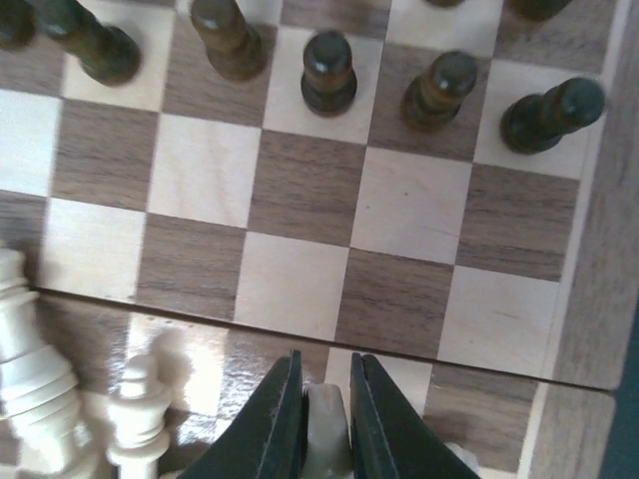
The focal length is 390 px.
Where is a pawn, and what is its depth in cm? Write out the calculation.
Pixel: (535, 122)
Edges: (504, 139), (601, 90)
Size in pixels = √((601 − 504)² + (139 − 90)²) = 109 px
True size ≈ 2.6 cm
Distance = focal length × true size ÷ size in pixels = 390 × 2.6 ÷ 109 = 9.3 cm
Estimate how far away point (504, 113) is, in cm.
10.8
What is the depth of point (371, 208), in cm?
11.3
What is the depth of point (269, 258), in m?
0.12
